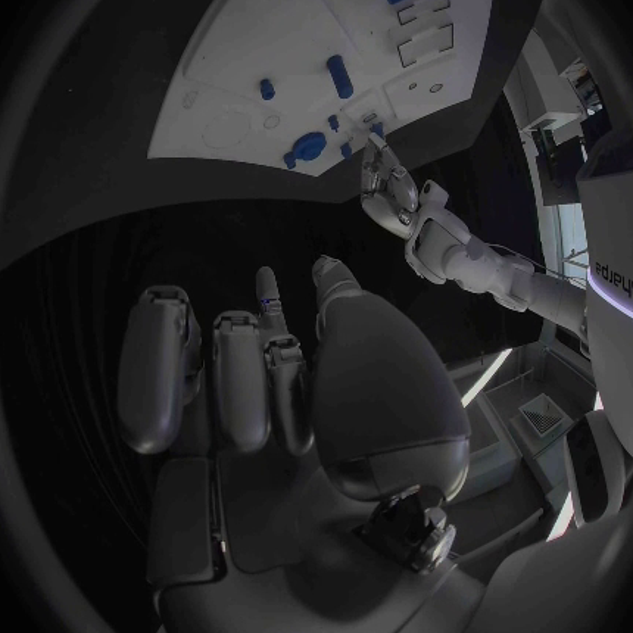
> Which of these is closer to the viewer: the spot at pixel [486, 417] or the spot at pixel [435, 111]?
The spot at pixel [435, 111]
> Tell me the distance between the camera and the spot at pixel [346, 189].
Approx. 66.0 cm
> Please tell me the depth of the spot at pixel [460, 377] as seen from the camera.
Approx. 204.7 cm
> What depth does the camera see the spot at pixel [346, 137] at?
Approx. 31.7 cm
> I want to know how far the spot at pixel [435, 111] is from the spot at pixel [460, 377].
Approx. 254.7 cm
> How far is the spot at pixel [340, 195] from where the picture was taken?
Approx. 70.6 cm
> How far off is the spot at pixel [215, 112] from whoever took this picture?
Approx. 15.7 cm
